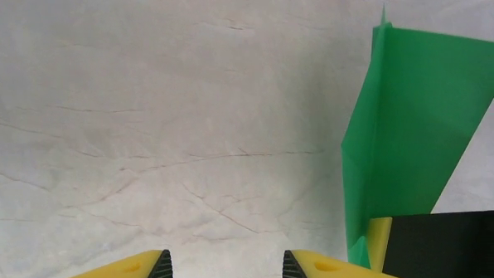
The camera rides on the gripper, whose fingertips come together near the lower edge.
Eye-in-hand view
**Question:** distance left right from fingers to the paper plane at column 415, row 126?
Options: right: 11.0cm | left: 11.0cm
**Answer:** right: 11.0cm

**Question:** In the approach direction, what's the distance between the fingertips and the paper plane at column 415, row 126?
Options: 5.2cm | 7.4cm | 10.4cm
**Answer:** 10.4cm

